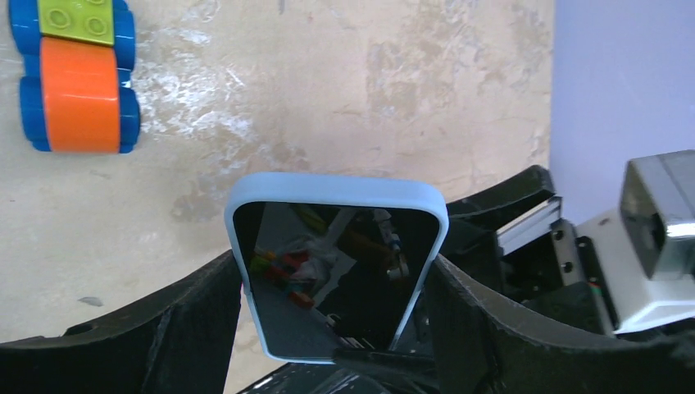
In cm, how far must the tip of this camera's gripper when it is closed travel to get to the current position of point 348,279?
1.3

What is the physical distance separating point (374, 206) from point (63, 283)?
0.25m

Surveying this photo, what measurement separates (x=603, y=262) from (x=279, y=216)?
0.16 meters

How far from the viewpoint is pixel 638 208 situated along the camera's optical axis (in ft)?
0.48

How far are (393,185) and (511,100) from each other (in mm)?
485

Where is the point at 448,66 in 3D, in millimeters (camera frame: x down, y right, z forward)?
(-162, 116, 425)

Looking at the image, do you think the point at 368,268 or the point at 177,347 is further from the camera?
the point at 368,268

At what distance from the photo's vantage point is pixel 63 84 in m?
0.18

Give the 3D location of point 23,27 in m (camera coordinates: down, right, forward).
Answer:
(-0.090, -0.171, 0.182)

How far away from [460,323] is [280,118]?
0.26 m

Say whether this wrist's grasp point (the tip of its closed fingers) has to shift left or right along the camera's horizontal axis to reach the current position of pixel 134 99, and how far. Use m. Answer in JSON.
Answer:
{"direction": "left", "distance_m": 0.130}

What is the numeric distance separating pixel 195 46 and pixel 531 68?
48.8 centimetres

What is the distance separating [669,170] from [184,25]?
0.29 metres

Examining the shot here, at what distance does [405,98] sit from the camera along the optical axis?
393mm

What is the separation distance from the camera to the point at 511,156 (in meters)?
0.55

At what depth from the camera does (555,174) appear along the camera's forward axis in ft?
2.13

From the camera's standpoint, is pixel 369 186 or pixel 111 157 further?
pixel 111 157

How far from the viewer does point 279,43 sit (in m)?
0.30

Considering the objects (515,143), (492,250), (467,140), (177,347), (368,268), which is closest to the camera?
(177,347)

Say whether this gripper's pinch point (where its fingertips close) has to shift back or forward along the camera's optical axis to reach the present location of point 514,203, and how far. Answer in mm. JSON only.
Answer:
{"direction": "forward", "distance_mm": 47}

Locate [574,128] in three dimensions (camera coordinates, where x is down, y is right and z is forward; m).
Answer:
(-0.123, 0.380, 0.600)

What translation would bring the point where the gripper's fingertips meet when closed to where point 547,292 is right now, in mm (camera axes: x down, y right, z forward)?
(21, 103, 23)

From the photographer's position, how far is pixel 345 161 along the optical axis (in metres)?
0.36

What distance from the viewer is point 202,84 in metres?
0.27

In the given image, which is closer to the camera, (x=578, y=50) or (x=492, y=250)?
(x=492, y=250)

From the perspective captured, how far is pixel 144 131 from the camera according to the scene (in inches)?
9.81

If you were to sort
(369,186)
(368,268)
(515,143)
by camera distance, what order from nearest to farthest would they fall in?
(369,186) < (368,268) < (515,143)
